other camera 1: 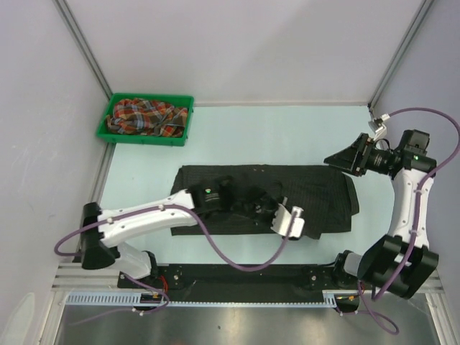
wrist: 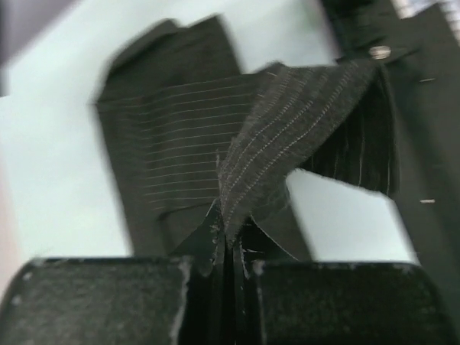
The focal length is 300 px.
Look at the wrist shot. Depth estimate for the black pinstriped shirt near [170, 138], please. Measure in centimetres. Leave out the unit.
44.2

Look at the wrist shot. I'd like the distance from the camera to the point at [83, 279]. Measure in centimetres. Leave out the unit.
3.3

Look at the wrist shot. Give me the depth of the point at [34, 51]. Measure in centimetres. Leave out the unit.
63.2

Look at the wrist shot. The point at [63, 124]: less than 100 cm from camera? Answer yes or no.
yes

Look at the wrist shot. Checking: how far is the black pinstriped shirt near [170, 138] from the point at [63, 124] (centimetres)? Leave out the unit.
28.1

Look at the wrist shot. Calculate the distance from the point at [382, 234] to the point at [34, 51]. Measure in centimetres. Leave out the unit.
74.0

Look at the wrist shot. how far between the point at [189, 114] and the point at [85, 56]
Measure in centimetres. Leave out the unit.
28.2

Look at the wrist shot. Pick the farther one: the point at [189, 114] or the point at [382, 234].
point at [189, 114]

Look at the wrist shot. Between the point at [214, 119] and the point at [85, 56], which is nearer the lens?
point at [214, 119]

